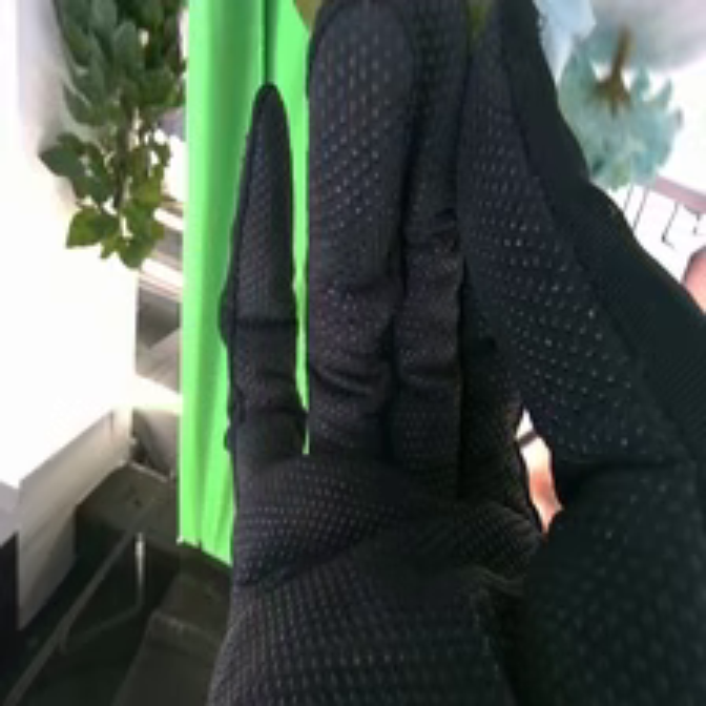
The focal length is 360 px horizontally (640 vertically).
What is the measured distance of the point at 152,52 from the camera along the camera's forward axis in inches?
76.14

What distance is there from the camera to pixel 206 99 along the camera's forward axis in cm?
103.1

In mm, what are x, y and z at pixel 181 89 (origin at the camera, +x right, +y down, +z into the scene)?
(-997, -835, 2012)

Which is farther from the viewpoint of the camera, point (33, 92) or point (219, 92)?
point (33, 92)

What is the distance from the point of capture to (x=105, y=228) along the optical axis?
1.98 m

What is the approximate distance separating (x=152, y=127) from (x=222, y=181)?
122.0cm

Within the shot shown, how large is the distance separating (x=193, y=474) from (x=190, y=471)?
1.4cm

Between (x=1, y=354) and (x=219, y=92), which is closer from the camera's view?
(x=219, y=92)

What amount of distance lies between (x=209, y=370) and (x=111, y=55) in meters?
1.25

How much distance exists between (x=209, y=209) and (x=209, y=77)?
21.6cm

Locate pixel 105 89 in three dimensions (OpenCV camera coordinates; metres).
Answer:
(-1.284, -0.751, 1.806)

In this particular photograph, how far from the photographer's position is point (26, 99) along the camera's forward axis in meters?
1.64

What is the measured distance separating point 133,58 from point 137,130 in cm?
22.5

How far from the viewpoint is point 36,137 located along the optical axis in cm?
171.3

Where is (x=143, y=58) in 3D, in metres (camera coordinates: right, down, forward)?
(-1.134, -0.876, 1.879)

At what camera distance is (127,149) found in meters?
1.95

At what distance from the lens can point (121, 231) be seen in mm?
2026

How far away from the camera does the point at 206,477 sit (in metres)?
1.39

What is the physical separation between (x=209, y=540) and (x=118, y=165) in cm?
134.1

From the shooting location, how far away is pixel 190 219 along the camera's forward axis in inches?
43.48
